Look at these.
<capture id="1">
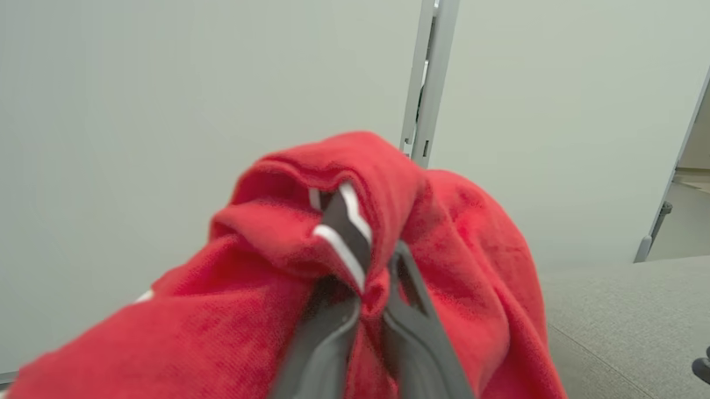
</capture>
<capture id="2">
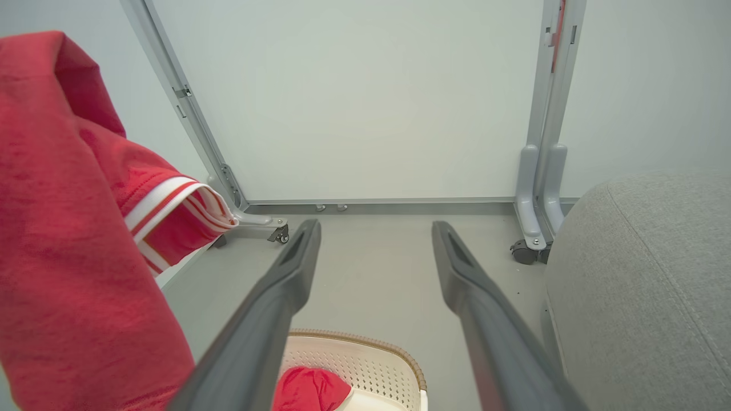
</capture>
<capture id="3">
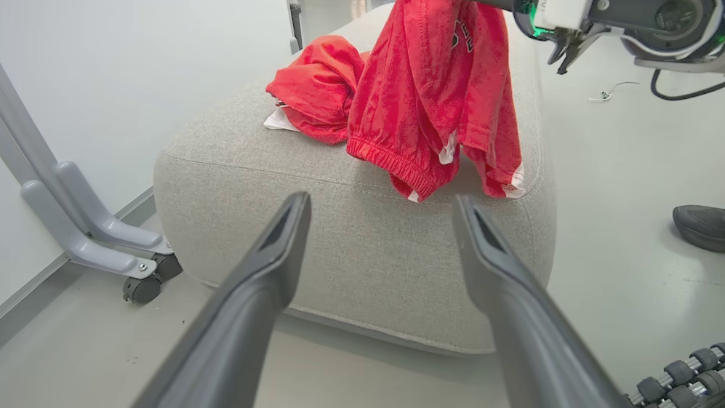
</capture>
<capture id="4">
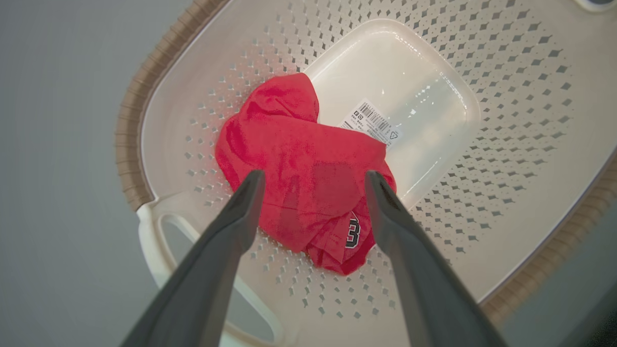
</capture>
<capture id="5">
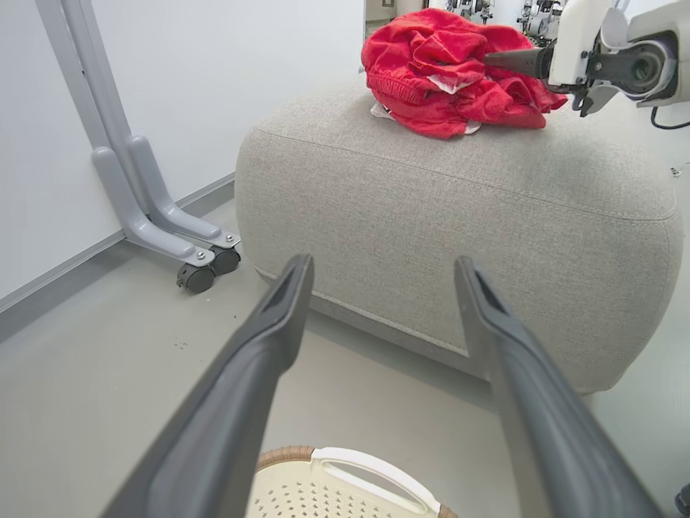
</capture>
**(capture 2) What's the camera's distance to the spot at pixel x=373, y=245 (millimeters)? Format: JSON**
{"result_mm": 850}

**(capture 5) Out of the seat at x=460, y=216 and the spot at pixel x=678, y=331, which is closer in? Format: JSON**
{"result": "seat at x=460, y=216"}

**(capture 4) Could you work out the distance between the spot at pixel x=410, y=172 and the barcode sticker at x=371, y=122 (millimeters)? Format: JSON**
{"result_mm": 75}

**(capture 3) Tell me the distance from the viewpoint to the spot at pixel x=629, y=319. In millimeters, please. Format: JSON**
{"result_mm": 591}

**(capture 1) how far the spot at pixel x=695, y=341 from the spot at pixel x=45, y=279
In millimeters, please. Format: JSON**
{"result_mm": 929}

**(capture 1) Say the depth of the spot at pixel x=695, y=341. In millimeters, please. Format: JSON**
{"result_mm": 511}

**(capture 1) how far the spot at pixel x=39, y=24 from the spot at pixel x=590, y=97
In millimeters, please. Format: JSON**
{"result_mm": 1122}

